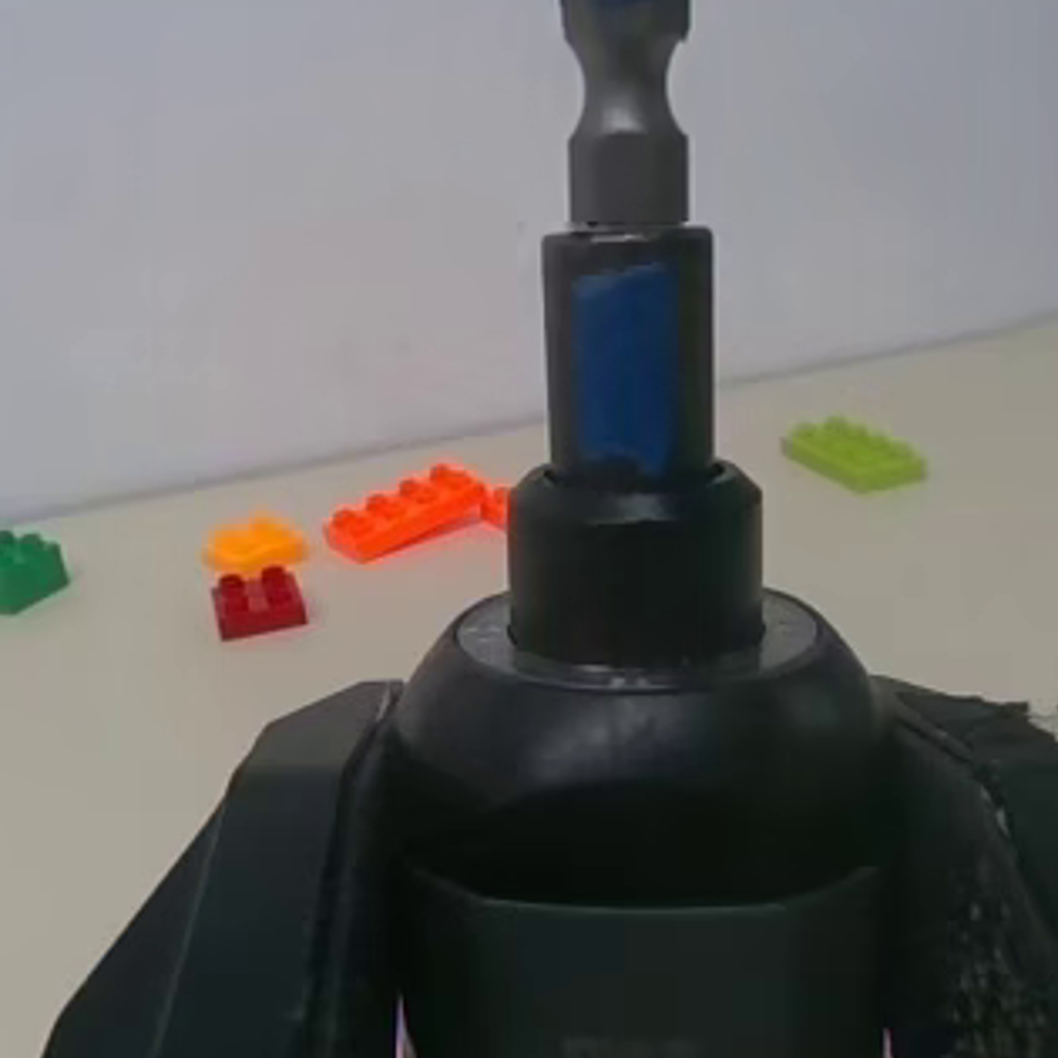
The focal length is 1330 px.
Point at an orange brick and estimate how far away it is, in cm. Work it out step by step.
Location: (438, 498)
Edges: (330, 546), (477, 480)
Apparent span = √((477 - 330)² + (546 - 480)²) = 161 px
Physical span ≈ 6.6 cm
Distance = focal length × physical span / apparent span = 1330 × 6.6 / 161 = 54.5 cm
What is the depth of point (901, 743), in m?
0.085
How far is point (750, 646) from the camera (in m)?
0.084
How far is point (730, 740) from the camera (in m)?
0.078
